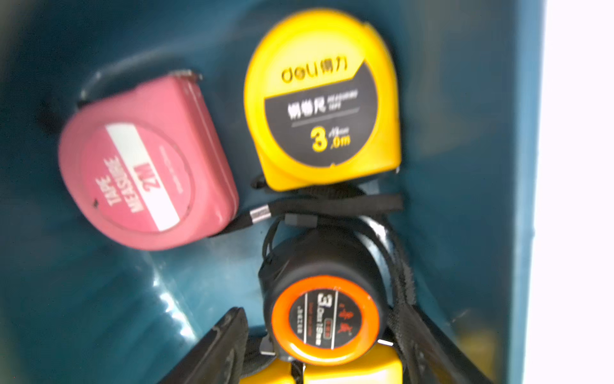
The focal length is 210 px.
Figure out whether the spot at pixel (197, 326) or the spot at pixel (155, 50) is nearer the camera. spot at pixel (155, 50)
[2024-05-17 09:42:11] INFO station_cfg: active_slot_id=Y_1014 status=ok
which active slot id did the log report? Y_1014
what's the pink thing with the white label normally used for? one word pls Measuring
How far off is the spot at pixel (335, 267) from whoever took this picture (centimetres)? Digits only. 8
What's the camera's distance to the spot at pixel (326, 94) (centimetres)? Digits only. 7
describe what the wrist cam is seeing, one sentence A gripper reaches into a dark teal bin holding several tape measures, including a pink one, a yellow and black one, and a black one with an orange ring.
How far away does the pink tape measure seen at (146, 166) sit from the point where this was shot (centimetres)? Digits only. 8
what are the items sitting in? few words a dark blue-green bin
